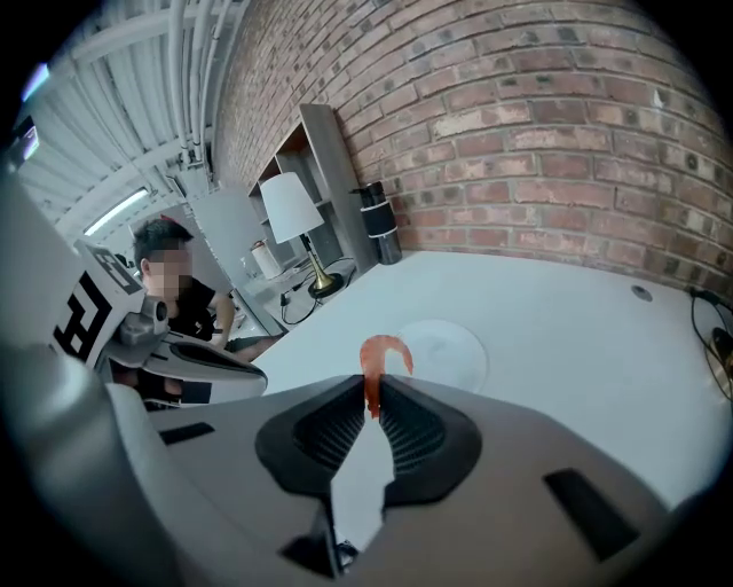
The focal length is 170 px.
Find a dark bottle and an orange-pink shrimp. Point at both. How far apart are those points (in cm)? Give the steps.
Dark bottle: pixel (378, 214), depth ≈ 46.0 cm
Orange-pink shrimp: pixel (375, 347), depth ≈ 12.9 cm
Gap across the image ≈ 25.7 cm
Depth gap = 46.0 − 12.9 = 33.1 cm
Straight-line distance = √(gap across the image² + depth gap²) = √(25.7² + 33.1²) = 41.9 cm
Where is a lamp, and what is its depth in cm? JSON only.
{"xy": [293, 214], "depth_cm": 41.8}
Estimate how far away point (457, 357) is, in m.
0.22
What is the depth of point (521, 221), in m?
0.32
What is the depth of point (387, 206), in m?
0.46
